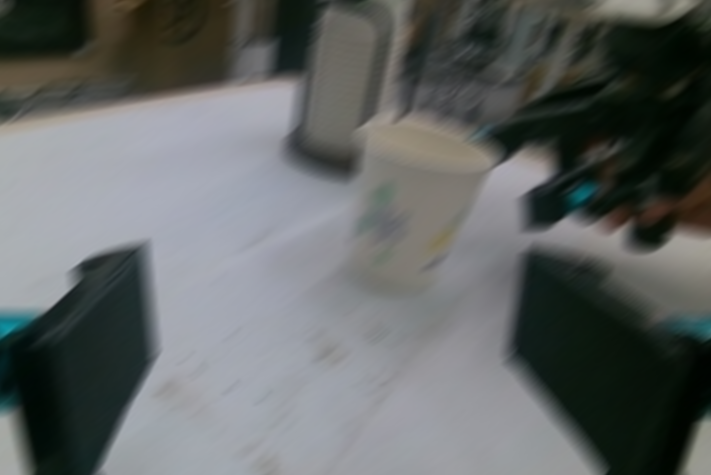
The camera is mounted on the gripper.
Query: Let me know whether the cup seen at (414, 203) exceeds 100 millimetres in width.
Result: Nope.
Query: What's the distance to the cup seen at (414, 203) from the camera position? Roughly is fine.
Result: 246 millimetres.
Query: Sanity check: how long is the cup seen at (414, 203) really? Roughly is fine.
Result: 99 millimetres.
